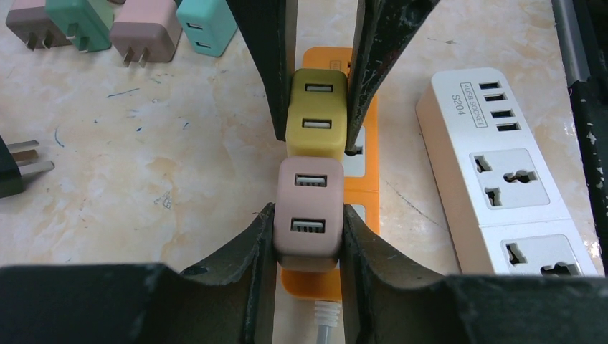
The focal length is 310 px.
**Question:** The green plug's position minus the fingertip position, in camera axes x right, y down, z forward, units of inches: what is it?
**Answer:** (-6.6, -5.3, 3.1)

